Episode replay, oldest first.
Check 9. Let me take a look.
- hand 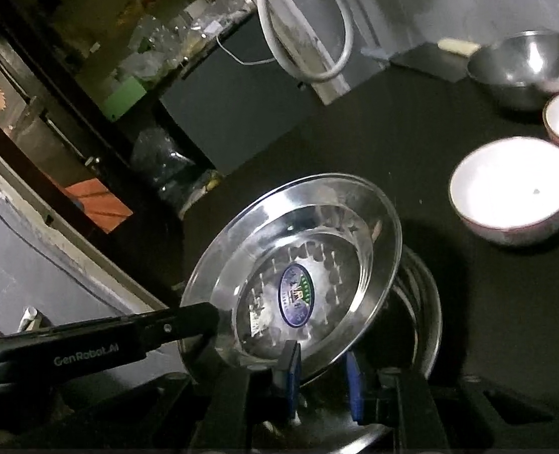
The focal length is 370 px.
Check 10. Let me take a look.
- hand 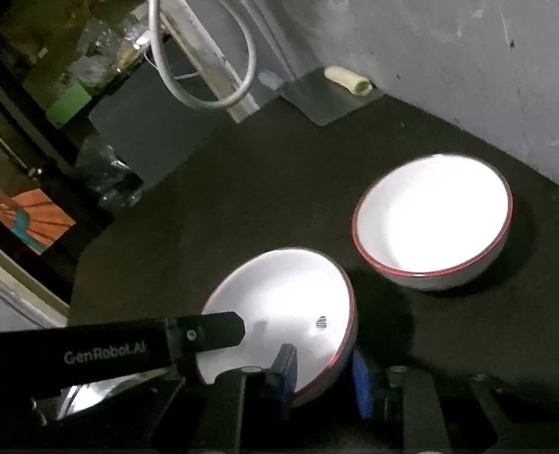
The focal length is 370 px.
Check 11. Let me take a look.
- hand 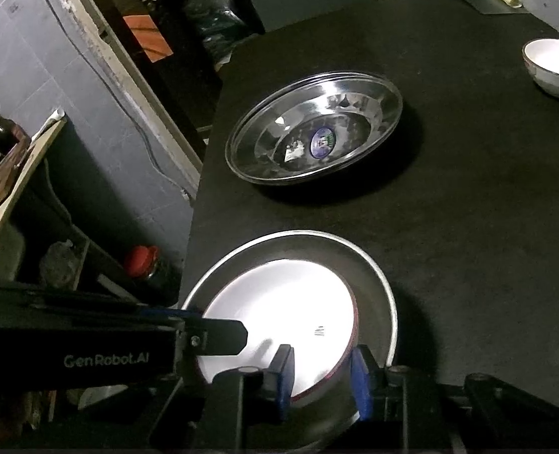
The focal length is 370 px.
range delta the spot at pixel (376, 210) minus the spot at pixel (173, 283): -1.060 m
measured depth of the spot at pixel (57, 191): 1.132 m
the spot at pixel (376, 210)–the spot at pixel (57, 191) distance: 1.219 m
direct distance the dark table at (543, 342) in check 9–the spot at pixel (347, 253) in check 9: 0.122 m
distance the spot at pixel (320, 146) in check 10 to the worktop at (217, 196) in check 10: 0.125 m
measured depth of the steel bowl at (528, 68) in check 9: 0.283 m
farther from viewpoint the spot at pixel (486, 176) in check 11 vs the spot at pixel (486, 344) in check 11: the spot at pixel (486, 176) in check 11
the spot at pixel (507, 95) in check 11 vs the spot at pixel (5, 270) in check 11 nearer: the spot at pixel (507, 95) in check 11
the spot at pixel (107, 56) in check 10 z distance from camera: 1.620 m
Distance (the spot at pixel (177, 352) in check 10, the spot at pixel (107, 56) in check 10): 1.947 m
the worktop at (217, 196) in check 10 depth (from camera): 0.403 m
